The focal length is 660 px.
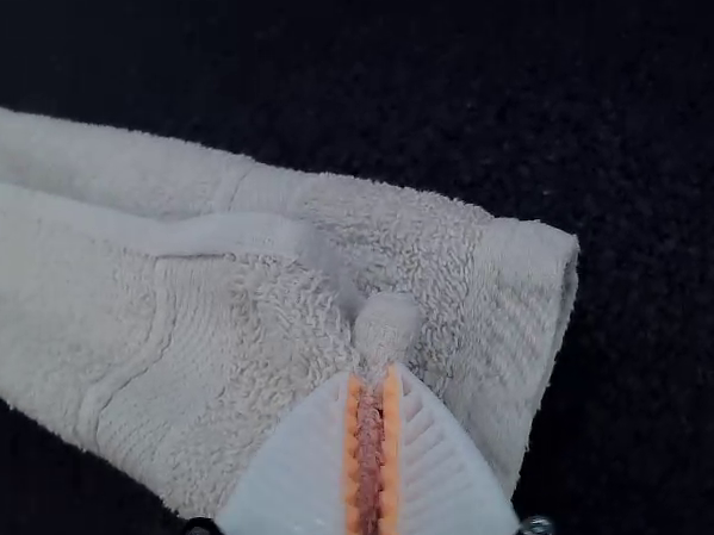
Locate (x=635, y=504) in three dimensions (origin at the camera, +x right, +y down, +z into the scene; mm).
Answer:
(65, 55, 131)

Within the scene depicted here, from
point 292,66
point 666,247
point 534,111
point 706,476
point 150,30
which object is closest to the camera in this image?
point 706,476

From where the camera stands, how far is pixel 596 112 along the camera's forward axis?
0.17 metres

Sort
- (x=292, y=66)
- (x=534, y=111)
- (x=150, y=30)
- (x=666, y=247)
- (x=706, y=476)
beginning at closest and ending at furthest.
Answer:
(x=706, y=476) < (x=666, y=247) < (x=534, y=111) < (x=292, y=66) < (x=150, y=30)

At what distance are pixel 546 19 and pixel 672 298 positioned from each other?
9.7 centimetres

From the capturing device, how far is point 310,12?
0.721 ft

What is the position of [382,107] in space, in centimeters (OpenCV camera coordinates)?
(0.7, -4.8, 19.3)

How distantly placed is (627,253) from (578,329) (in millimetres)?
24

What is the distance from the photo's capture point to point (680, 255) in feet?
0.49

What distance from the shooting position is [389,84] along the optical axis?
0.643 ft

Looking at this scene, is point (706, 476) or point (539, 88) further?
point (539, 88)

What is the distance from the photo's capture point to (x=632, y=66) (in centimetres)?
17.2

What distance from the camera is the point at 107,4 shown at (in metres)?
0.27

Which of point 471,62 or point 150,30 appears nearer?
point 471,62

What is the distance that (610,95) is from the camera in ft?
0.56

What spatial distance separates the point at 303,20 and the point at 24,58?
6.55 inches

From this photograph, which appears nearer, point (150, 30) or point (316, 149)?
point (316, 149)

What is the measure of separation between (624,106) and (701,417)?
8.9 cm

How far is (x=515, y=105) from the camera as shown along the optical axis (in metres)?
0.18

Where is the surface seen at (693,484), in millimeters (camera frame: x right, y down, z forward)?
(79, 51, 128)

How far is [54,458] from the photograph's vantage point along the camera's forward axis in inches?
7.30

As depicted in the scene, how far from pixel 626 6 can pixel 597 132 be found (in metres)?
0.05

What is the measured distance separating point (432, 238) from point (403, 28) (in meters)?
0.09
